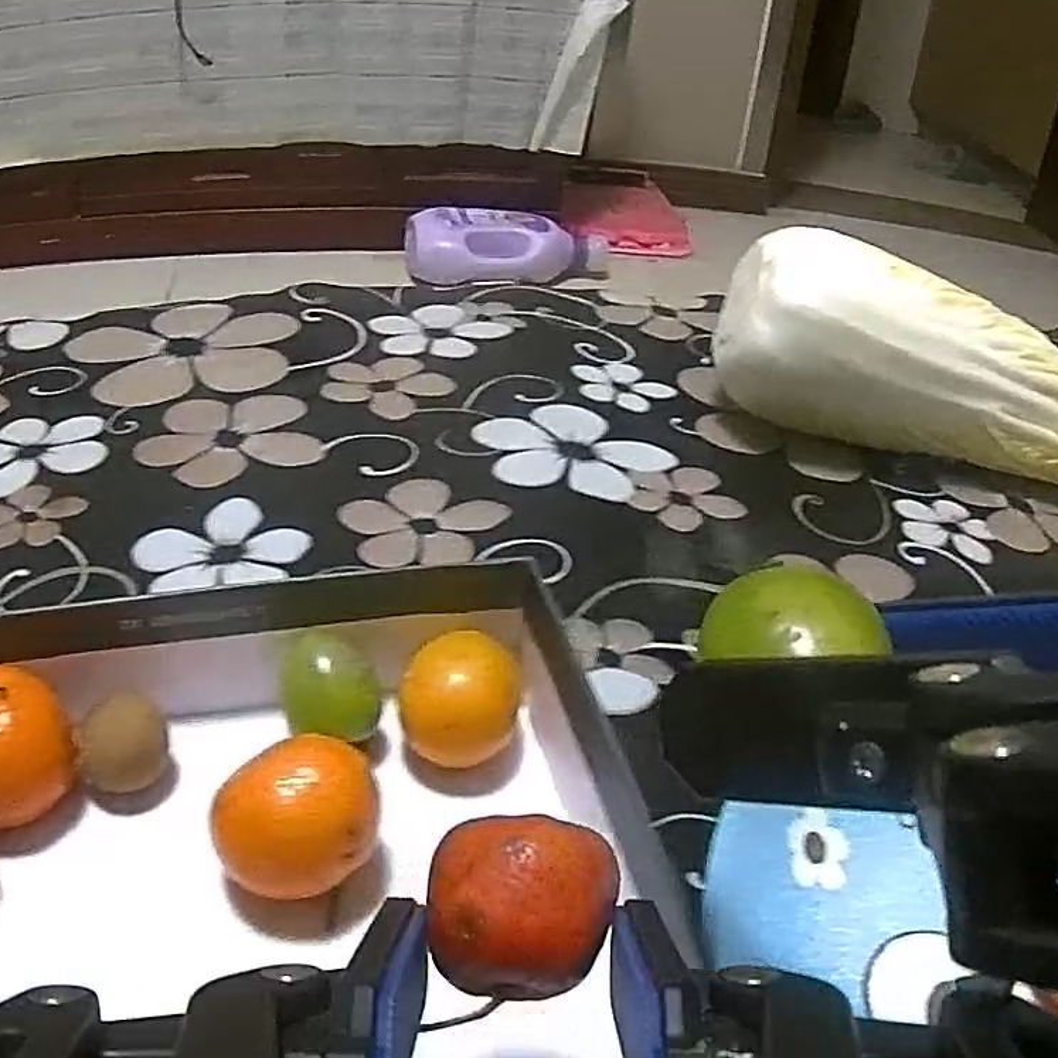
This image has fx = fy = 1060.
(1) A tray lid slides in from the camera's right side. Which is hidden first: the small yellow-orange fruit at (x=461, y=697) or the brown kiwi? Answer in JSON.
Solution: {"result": "the small yellow-orange fruit"}
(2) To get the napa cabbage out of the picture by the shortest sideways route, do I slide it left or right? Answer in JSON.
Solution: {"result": "right"}
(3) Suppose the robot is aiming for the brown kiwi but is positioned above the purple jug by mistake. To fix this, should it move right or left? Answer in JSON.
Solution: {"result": "left"}
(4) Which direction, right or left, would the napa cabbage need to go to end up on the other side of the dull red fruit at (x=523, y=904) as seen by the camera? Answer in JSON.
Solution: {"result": "left"}
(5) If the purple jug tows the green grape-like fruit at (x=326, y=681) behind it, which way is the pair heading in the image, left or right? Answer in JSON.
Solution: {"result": "right"}
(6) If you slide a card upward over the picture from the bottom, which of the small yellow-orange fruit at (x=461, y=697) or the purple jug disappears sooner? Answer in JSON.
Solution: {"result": "the small yellow-orange fruit"}
